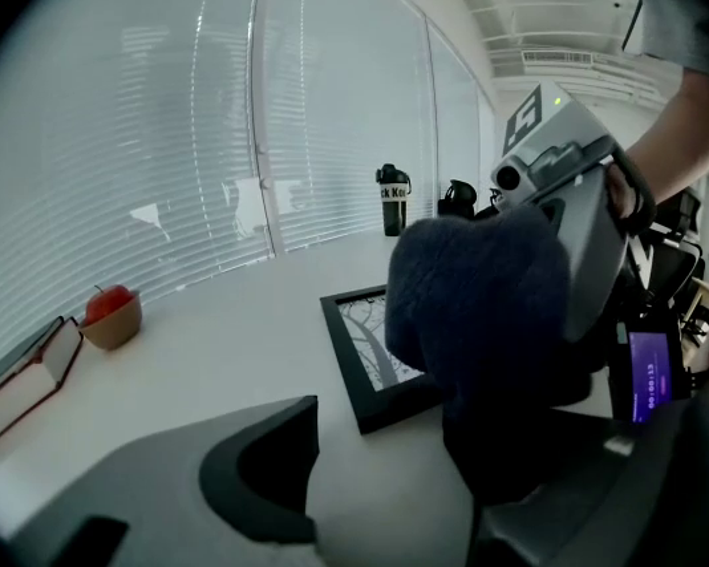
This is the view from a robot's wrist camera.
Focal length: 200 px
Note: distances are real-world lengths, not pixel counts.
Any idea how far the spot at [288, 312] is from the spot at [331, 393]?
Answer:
About 0.139 meters.
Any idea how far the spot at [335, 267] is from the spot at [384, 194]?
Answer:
About 0.318 meters.
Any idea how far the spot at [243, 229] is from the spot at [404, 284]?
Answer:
About 0.552 meters.
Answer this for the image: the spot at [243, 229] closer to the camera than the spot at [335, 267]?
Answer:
no
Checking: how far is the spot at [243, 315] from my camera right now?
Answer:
The depth is 0.247 meters.
